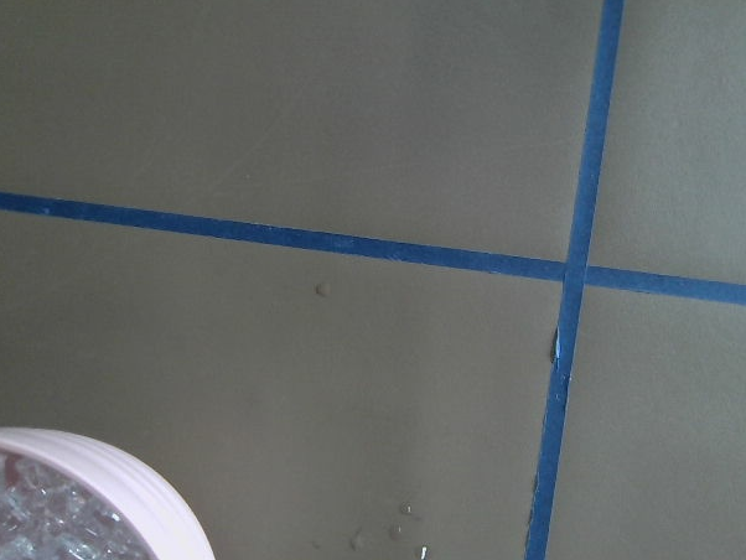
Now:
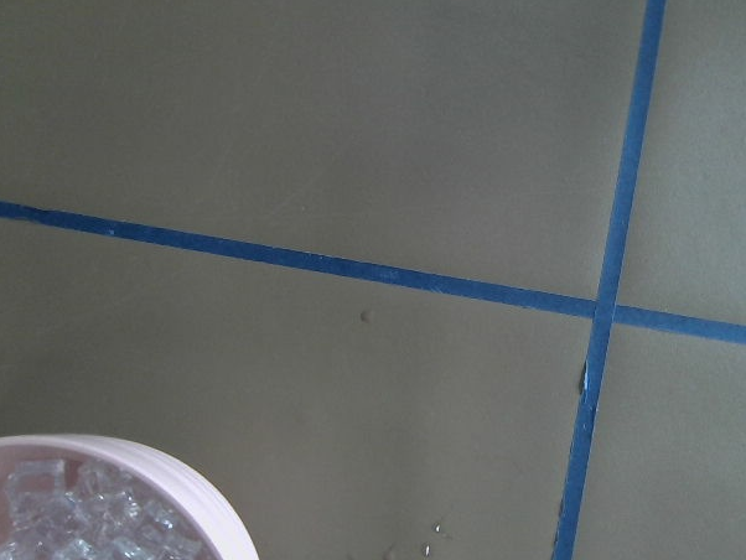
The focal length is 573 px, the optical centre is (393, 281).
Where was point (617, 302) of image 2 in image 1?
[589, 263]
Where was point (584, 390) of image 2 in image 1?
[556, 359]
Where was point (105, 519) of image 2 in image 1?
[47, 516]
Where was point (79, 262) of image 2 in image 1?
[15, 244]
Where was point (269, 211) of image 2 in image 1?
[212, 180]
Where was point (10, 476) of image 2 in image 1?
out of view
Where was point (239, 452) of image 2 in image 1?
[194, 439]
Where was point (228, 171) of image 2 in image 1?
[167, 139]
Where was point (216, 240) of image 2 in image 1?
[157, 215]
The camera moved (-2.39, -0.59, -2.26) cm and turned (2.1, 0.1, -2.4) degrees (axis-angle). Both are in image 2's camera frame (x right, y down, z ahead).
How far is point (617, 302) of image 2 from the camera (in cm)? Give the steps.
Same point in image 1: (589, 263)
Lens distortion: small
Without the rotation = (589, 263) rotated by (-2.1, -0.1, 2.4) degrees = (588, 292)
Disparity in x = 588 - 617 = -29 px
Pixels from centre = 588 - 393 = 195 px
Depth = (focal length × move right - pixels from centre × move ahead) / disparity = (573 × (-2.39) - 195 × (-2.26)) / (-29) = (-1369.47 - (-440.7)) / (-29) = -928.77 / (-29) = 32.0 cm
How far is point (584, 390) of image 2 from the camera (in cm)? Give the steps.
Same point in image 1: (556, 359)
Lens distortion: small
Without the rotation = (556, 359) rotated by (-2.1, -0.1, 2.4) degrees = (552, 387)
Disparity in x = 552 - 584 = -32 px
Pixels from centre = 552 - 393 = 159 px
Depth = (focal length × move right - pixels from centre × move ahead) / disparity = (573 × (-2.39) - 159 × (-2.26)) / (-32) = (-1369.47 - (-359.34)) / (-32) = -1010.13 / (-32) = 31.6 cm
